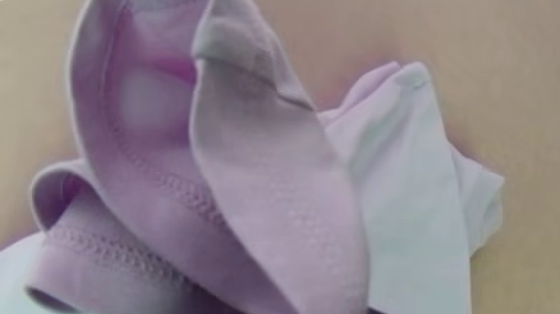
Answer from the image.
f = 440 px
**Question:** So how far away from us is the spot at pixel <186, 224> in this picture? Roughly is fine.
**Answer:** Around 105 mm

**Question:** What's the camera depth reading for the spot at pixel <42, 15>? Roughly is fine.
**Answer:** Around 289 mm

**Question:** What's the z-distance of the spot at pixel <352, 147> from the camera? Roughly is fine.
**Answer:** Around 310 mm

